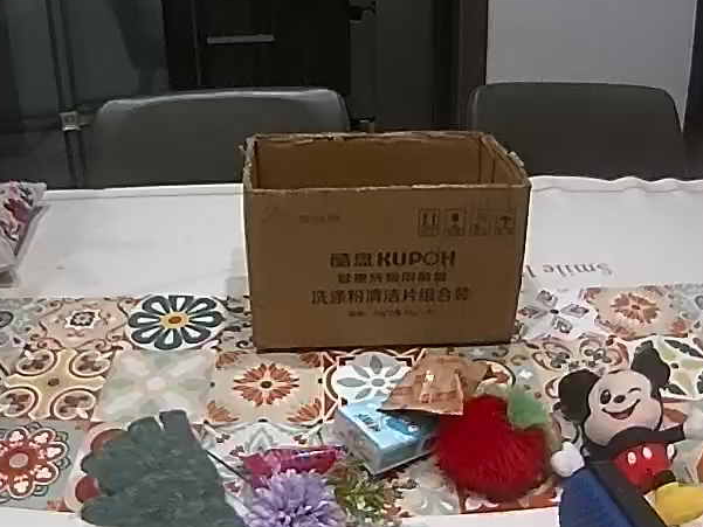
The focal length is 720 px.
> For a loop over y counting up from 0 in top-left-origin pixel coordinates, which is reached first, the purple flower @ (296, 520) or the blue tissue pack? Format: JSON
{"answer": "the blue tissue pack"}
> In a horizontally flipped copy of this image, which side of the Mickey Mouse plush would the red plush fruit @ (493, 445) be on, left or right? Format: JSON
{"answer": "right"}
> If the wrist camera were aimed at the purple flower @ (296, 520), which way should it pan to aim at the green knitted glove, right or left? Format: JSON
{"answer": "left"}
> Hauling the purple flower @ (296, 520) over to the green knitted glove, which side of the purple flower @ (296, 520) is the trailing side, left or right? Format: JSON
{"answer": "right"}
> If the red plush fruit @ (493, 445) were pushed directly away from the centre of the photo, which way would it move in the image, left or right? Format: JSON
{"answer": "right"}
> Should I tell a person facing the camera to turn to their right from the blue tissue pack to find the Mickey Mouse plush? Format: JSON
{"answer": "no"}
